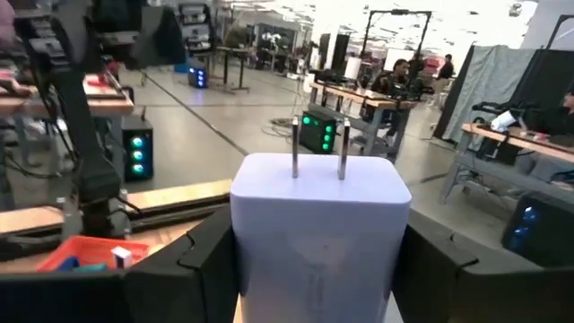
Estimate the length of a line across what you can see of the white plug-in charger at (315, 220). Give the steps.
Physical span ≈ 4.6 cm
Opposite edges: (231, 220), (408, 220)
Apparent span = 408 - 231 = 177 px
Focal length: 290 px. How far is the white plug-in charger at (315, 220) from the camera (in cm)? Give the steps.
Depth = focal length · physical span / apparent span = 290 · 4.6 / 177 = 7.5 cm
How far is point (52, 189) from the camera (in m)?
1.903
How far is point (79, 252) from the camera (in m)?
0.552
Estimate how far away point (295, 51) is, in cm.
636.6
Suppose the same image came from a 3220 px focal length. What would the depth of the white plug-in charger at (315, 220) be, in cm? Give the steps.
Depth = focal length · physical span / apparent span = 3220 · 4.6 / 177 = 83.7 cm
